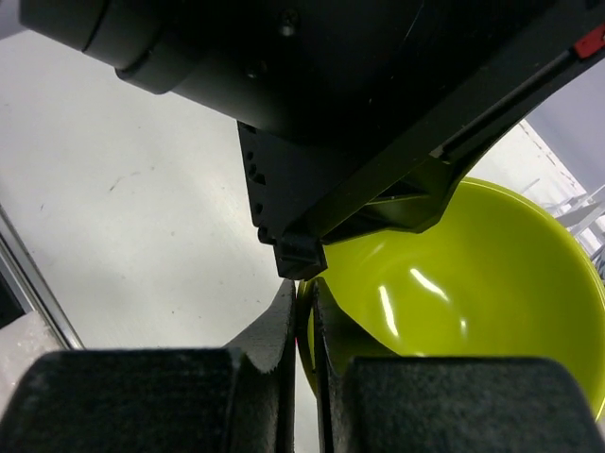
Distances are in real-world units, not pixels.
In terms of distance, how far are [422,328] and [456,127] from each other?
0.134m

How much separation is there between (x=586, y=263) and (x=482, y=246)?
4.0 centimetres

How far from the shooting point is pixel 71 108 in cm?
48.0

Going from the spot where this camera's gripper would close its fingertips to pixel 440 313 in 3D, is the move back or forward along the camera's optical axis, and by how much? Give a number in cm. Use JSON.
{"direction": "forward", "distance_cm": 3.0}

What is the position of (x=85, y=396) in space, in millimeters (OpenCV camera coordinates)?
(-19, 14, 32)

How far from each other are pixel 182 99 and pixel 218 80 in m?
0.500

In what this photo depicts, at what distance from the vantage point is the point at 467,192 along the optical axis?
0.150 meters

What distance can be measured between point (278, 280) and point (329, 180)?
396 millimetres

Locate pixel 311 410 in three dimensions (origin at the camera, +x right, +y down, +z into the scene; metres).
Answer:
(0.002, 0.207, 0.431)

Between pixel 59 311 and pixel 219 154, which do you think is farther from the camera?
pixel 219 154

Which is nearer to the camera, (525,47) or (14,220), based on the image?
(525,47)

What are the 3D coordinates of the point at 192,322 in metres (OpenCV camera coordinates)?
(-0.138, 0.106, 0.435)

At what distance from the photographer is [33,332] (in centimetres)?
40.0

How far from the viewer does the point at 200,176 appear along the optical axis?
48.3cm

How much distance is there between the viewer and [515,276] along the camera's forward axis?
0.160 meters

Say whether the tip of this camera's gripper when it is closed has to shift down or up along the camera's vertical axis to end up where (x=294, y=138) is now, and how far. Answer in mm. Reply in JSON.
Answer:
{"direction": "up", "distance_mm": 38}

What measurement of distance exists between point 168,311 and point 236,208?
15.1cm

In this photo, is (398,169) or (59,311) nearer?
(398,169)

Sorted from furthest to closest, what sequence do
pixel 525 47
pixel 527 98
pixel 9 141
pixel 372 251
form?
pixel 9 141 → pixel 372 251 → pixel 527 98 → pixel 525 47

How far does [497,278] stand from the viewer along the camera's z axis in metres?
0.166

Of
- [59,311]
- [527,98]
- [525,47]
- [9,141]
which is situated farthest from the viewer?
[9,141]

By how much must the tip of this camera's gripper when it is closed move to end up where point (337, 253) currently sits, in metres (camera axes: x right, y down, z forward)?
(0.014, -0.008, 0.023)

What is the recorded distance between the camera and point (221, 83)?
0.202 feet

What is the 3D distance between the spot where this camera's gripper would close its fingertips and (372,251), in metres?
0.047

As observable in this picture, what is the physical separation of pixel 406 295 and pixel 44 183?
1.534 feet

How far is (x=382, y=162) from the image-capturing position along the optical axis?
70 millimetres

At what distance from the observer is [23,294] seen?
411 mm
